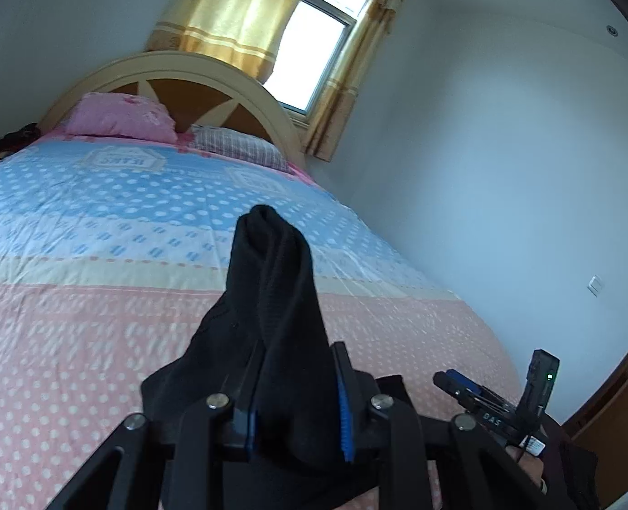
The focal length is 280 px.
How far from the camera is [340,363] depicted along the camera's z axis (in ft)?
0.34

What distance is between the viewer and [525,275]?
1216 millimetres

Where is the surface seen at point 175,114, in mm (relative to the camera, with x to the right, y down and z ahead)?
(-839, -898, 1414)

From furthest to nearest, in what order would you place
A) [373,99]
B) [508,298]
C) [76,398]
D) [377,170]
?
1. [377,170]
2. [373,99]
3. [508,298]
4. [76,398]

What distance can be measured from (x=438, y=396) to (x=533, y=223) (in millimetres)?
1364

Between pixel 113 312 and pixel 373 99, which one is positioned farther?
pixel 373 99

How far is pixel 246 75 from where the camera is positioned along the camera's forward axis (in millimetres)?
1481

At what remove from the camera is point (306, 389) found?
0.315 ft

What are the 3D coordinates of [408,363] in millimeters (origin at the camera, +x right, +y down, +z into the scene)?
(176, 195, 461)

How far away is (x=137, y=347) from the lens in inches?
11.03

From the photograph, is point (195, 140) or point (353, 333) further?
point (195, 140)

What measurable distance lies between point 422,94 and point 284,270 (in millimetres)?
2410

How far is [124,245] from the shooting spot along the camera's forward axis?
424mm

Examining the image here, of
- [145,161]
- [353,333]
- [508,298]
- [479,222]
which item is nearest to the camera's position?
[353,333]

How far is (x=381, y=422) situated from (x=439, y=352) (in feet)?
1.84

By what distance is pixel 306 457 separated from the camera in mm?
84

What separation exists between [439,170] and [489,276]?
0.82 meters

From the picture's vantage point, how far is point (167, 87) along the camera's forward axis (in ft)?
4.24

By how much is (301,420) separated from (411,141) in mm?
2303

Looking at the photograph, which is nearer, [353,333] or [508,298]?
[353,333]

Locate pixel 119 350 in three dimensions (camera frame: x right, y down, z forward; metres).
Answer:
(-0.236, 0.112, 0.262)

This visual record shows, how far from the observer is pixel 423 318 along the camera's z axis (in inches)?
25.94

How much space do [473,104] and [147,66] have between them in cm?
213.1
